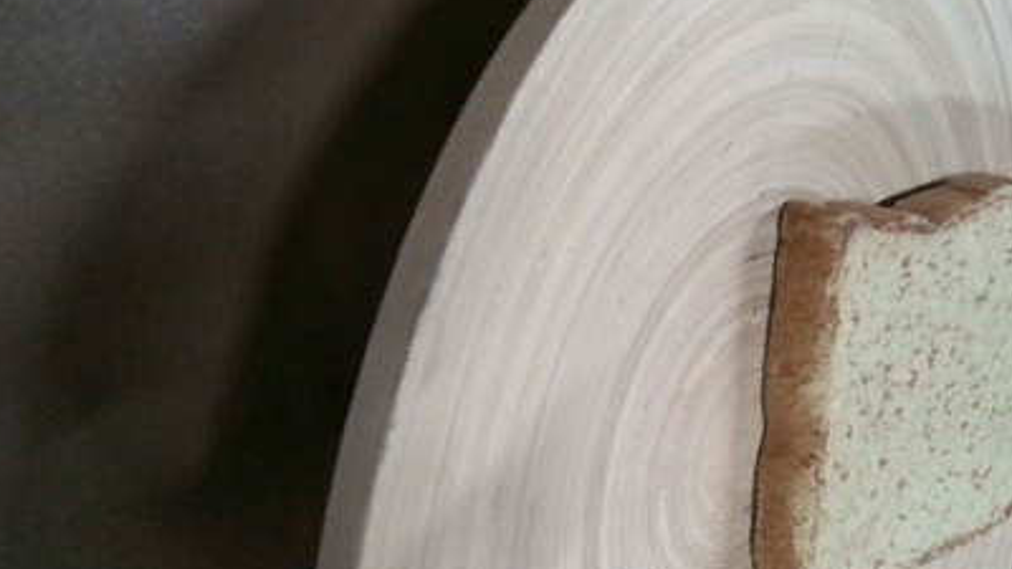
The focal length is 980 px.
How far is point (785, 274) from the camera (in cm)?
23.8
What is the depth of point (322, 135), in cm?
16.0
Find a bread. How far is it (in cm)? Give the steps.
Position in the image: (939, 322)
Edges: (923, 561), (951, 181)
Size in pixels = sqrt((951 - 923)^2 + (561 - 181)^2) = 381 px
Actual size ≈ 11.0 cm
Depth = focal length * actual size / size in pixels = 980 * 11.0 / 381 = 28.3 cm
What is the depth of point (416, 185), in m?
0.177
